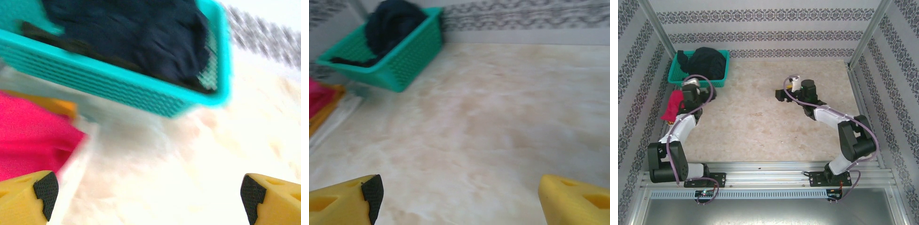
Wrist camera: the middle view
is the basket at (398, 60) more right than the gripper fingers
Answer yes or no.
No.
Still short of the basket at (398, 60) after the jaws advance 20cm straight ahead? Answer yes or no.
Yes.
